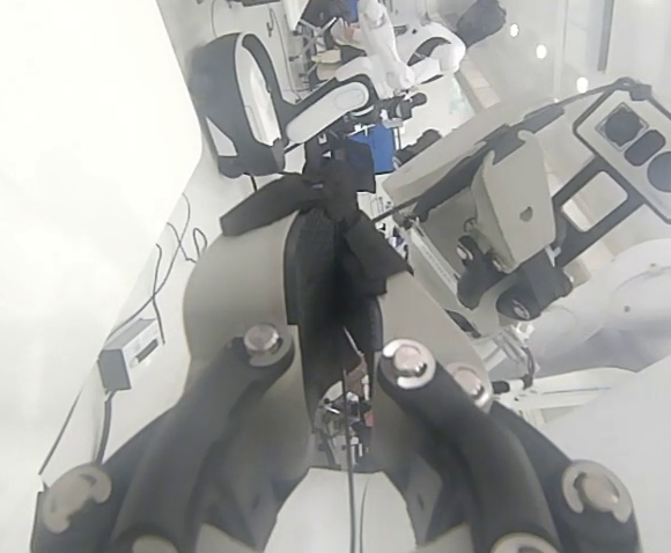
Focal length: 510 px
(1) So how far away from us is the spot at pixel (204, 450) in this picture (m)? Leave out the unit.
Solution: 0.081
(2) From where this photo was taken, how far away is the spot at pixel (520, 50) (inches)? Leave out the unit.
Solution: 246.6
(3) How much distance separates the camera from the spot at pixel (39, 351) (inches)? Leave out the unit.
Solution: 15.6
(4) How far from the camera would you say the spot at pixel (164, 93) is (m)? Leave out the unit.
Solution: 0.653
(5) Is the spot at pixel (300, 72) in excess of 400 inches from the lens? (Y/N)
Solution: N.
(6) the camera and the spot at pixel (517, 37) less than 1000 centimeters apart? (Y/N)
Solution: Y.
